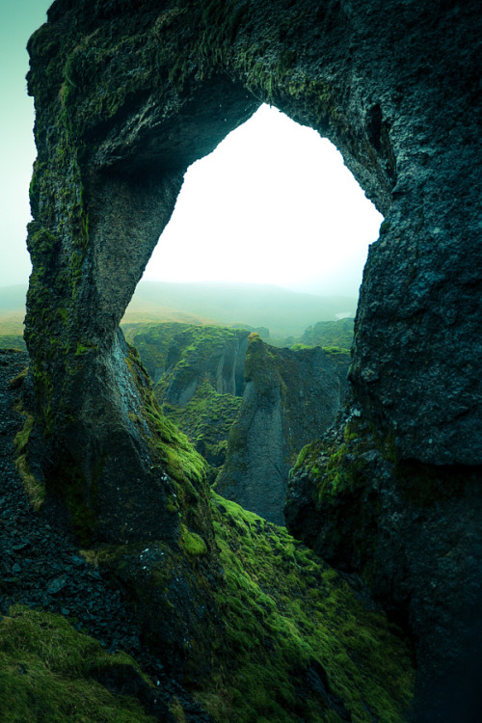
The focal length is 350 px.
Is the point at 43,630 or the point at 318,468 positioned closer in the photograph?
the point at 43,630

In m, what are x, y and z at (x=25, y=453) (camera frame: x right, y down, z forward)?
(-5.76, 2.46, 9.30)

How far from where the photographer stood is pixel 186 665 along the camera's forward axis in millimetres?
6484

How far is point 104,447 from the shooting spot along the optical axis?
8.30 m

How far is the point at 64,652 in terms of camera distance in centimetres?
524

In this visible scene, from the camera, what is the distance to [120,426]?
848 centimetres

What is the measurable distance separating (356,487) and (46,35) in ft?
50.1

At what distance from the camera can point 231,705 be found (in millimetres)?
6527

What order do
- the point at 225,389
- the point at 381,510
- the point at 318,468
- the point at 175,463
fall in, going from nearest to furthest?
the point at 381,510 → the point at 318,468 → the point at 175,463 → the point at 225,389

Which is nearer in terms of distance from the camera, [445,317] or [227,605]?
[445,317]

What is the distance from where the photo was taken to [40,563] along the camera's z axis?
6.81 m

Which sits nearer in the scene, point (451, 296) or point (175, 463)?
point (451, 296)

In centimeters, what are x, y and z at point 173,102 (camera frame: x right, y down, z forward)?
(-162, -617, 828)

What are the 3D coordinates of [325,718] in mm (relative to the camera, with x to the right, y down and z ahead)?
(1755, 7432, 7234)

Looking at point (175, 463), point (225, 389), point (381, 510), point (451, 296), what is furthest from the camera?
point (225, 389)

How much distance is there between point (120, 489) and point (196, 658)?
365 centimetres

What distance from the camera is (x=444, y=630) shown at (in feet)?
17.5

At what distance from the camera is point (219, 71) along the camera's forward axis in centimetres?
751

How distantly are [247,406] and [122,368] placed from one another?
14.8 metres

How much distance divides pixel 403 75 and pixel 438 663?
9.02 metres

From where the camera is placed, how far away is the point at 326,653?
9320mm

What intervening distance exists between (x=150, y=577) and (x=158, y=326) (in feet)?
164

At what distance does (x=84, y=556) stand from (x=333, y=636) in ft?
23.9
